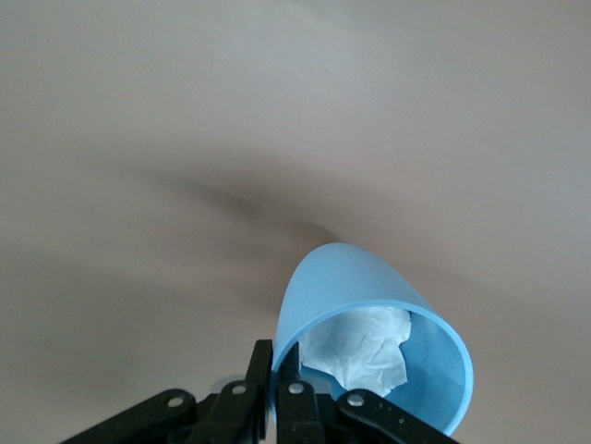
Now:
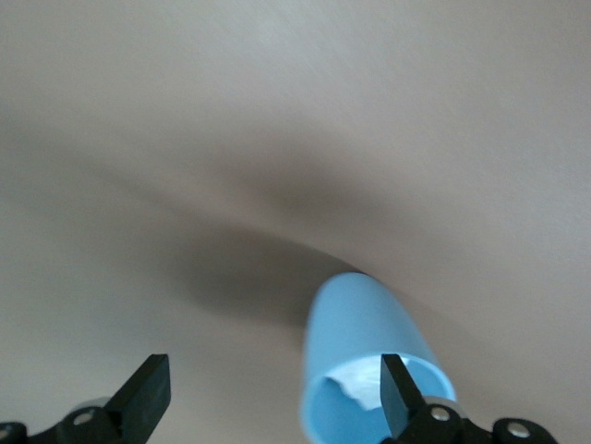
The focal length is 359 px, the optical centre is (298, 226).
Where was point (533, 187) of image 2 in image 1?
out of view
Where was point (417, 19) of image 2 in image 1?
[564, 104]
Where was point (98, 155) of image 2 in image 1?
[301, 242]
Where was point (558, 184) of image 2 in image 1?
out of view
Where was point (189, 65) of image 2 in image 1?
[382, 162]
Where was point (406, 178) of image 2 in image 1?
[557, 225]
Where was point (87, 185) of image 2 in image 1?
[290, 267]
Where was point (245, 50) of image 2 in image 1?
[427, 145]
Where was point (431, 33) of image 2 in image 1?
[575, 113]
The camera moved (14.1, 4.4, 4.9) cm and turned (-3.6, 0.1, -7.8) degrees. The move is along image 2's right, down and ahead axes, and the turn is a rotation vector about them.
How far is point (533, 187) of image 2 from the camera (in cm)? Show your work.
In image 1: out of view, so can't triangulate
Depth by eye ≈ 25.0 cm
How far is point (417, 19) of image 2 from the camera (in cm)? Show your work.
In image 1: (564, 104)
Lens distortion: small
Without the rotation = (564, 104) rotated by (3.6, -0.1, 7.8) degrees = (584, 117)
Disparity in x = 584 − 417 = 167 px
Pixels from centre = 584 − 298 = 286 px
Depth = (focal length × move right − pixels from centre × move ahead) ÷ disparity = (359 × 14.1 − 286 × 4.9) ÷ 167 = (5061.9 − 1401.4) ÷ 167 = 3660.5 ÷ 167 = 21.9 cm
